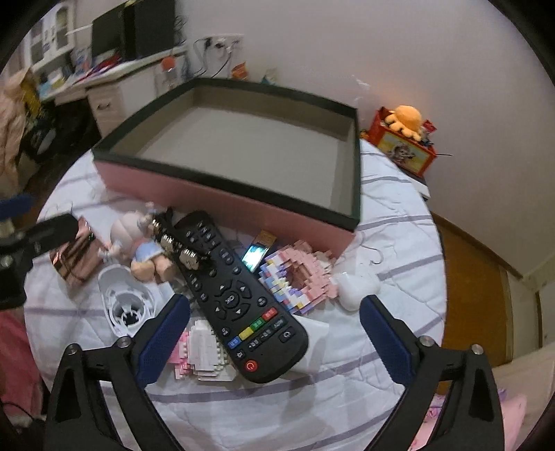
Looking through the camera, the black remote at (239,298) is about 13 cm away.
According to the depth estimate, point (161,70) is 72 cm from the camera.
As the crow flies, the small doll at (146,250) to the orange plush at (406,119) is 103 cm.
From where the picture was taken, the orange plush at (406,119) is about 70 cm away.
